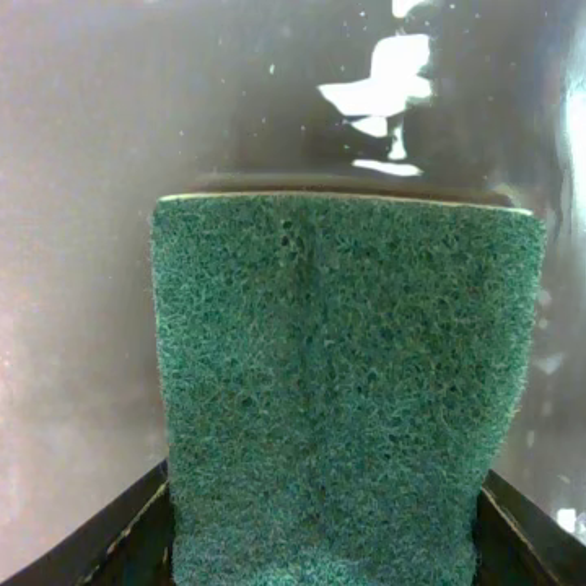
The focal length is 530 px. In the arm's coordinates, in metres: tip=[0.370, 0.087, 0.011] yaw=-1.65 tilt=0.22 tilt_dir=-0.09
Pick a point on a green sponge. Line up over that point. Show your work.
Green sponge: at (345, 303)
Spot straight below the gripper: (319, 484)
Gap right in the image: about 0.003 m
Gap up in the image: about 0.036 m
Image right, in the arm's axes = (cos(yaw), sin(yaw)) = (cos(-1.65), sin(-1.65)) = (-0.079, -0.997)
Image up, in the arm's axes = (-sin(yaw), cos(yaw)) = (0.997, -0.079)
Move = gap right * image right + gap up * image up = 0.003 * (-0.079, -0.997) + 0.036 * (0.997, -0.079) = (0.036, -0.006) m
Goal = tip + move = (0.370, 0.087) + (0.036, -0.006) = (0.406, 0.081) m
Length of the move = sqrt(0.036^2 + (-0.006)^2) = 0.036 m
Lined up before the move (within 0.02 m)? 0.036 >= 0.02, so no
